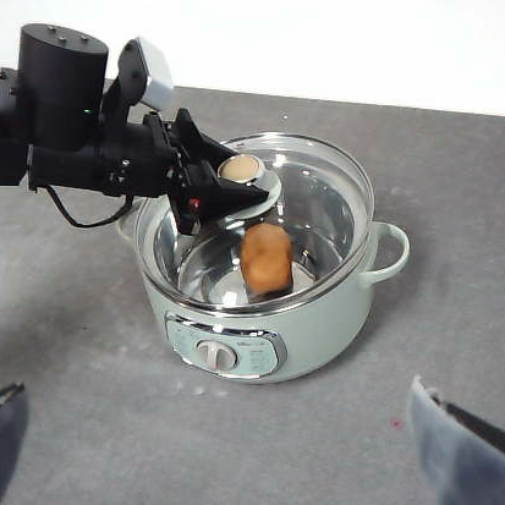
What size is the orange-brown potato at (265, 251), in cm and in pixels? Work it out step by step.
True size: about 7.1 cm
Endpoints: (265, 224), (265, 292)
Apparent size = 292 - 224 = 68 px
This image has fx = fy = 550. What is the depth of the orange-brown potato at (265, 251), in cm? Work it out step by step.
Distance = focal length * true size / apparent size = 550 * 7.1 / 68 = 57.4 cm
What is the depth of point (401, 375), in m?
0.57
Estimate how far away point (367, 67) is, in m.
0.83
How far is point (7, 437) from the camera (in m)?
0.11
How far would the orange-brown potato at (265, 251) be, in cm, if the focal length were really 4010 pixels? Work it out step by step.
Distance = focal length * true size / apparent size = 4010 * 7.1 / 68 = 418.7 cm
